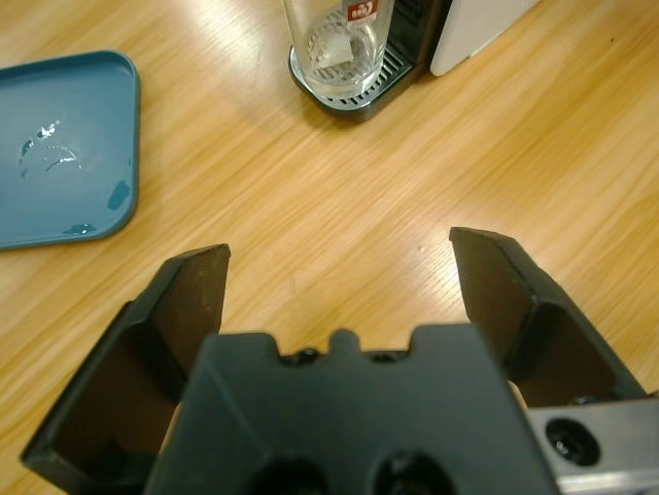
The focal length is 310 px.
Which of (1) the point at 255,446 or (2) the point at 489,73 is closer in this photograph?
(1) the point at 255,446

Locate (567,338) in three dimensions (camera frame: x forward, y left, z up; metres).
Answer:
(0.071, -0.054, -0.017)

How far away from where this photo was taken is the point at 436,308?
23.4 centimetres

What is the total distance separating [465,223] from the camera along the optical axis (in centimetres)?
24.4

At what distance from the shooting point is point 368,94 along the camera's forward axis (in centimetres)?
23.7

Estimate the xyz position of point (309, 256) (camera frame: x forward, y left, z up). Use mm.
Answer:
(241, 21, 9)

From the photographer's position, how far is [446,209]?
246mm

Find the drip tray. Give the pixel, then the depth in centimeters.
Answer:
(350, 95), 23.3 centimeters

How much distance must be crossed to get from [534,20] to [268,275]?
13.22 inches

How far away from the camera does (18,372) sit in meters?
0.23

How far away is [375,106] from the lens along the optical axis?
24.5 centimetres

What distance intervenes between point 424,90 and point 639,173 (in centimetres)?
19.4

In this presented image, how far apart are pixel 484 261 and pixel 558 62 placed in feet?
0.95

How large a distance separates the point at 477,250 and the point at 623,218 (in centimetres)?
23.7

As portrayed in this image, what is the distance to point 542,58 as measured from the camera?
0.27m

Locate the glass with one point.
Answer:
[335, 41]

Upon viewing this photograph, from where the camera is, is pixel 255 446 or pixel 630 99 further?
pixel 630 99

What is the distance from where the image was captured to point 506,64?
0.27 metres
